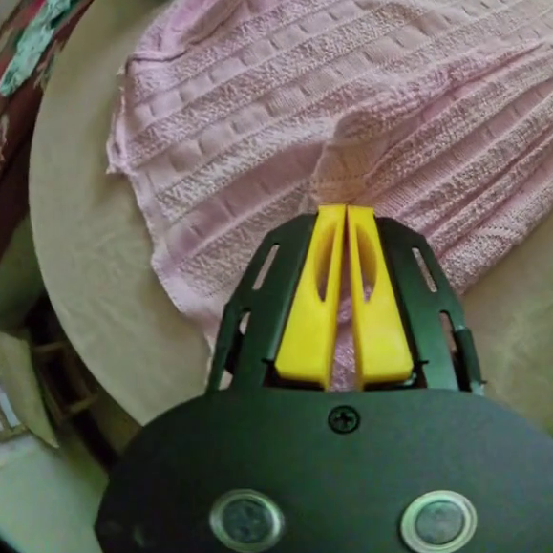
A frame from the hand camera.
Query: distance from the point at (552, 309) to the point at (380, 62)? (Unit: millimetres) Number only.
Result: 246
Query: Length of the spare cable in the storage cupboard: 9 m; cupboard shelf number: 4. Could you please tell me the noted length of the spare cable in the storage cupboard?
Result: The spare cable's noted length is 9 m.
Query: So how far away from us is the point at (380, 62) in this picture? (Unit: millimetres) Number only.
Result: 147
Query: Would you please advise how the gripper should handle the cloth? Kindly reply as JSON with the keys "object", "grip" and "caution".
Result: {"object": "cloth", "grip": "pinch a raised fold gently between the fingertips", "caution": "lift slowly so the fabric does not snag or slip"}
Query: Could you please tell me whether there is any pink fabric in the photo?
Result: Yes, there is.
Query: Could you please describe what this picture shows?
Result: A black gripper with yellow fingertips is reaching toward a pink textured cloth lying on a rounded, beige-grey surface.
Query: What depth does the camera see the point at (552, 309) at? (Unit: millimetres) Number only.
Result: 138
Query: How much farther off is the spot at (266, 17) than the spot at (392, 426)? (Unit: millimetres) Number only.
Result: 118
